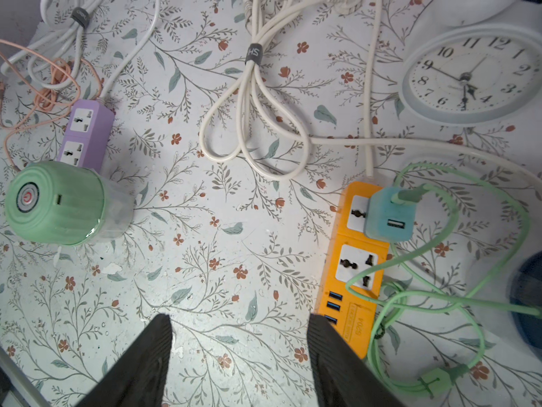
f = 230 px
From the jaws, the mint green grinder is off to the left as seen in the photo.
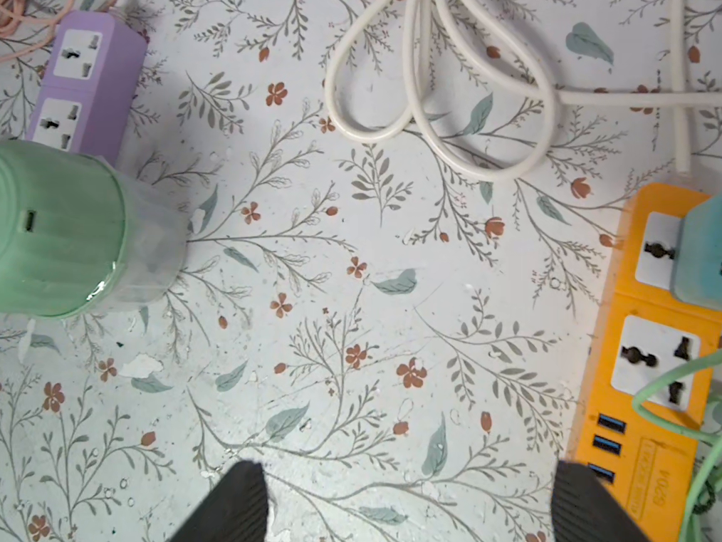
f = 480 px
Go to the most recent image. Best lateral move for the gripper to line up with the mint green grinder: left.
